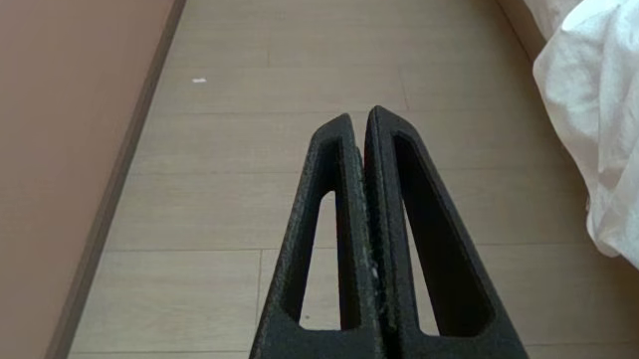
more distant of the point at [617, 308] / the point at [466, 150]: The point at [466, 150]
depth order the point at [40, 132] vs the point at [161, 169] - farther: The point at [161, 169]
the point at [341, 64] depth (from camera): 56.5 in
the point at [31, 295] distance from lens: 31.4 in
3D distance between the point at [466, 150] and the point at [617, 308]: 15.6 in
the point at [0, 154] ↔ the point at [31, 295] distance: 7.6 in
